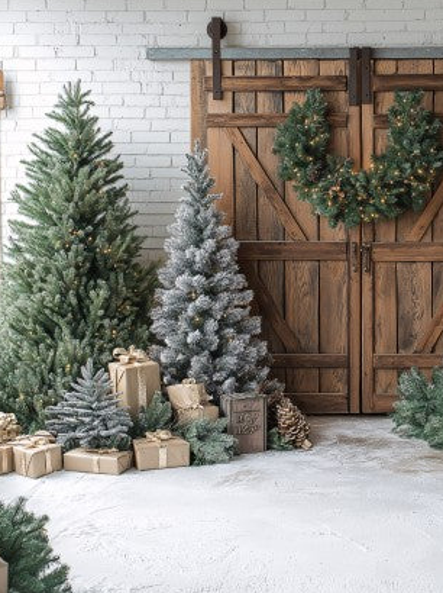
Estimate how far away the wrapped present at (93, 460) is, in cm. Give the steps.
Edge pixels: (62, 460), (132, 463)
True span ≈ 39.1 cm
Apparent span = √((132 - 62)² + (463 - 460)²) = 70 px
Focal length ≈ 970 px
Distance = focal length · true span / apparent span = 970 · 39.1 / 70 = 541.8 cm
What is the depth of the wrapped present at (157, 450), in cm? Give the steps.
Edge pixels: (133, 450), (190, 450)
True span ≈ 32.6 cm
Apparent span = 190 - 133 = 57 px
Distance = focal length · true span / apparent span = 970 · 32.6 / 57 = 554.8 cm
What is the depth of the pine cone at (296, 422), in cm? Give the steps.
Edge pixels: (281, 396), (305, 449)
True span ≈ 36.0 cm
Apparent span = √((305 - 281)² + (449 - 396)²) = 58 px
Distance = focal length · true span / apparent span = 970 · 36.0 / 58 = 602.1 cm
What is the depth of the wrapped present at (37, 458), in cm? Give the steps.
Edge pixels: (12, 455), (62, 455)
True span ≈ 27.6 cm
Apparent span = 62 - 12 = 50 px
Distance = focal length · true span / apparent span = 970 · 27.6 / 50 = 535.4 cm
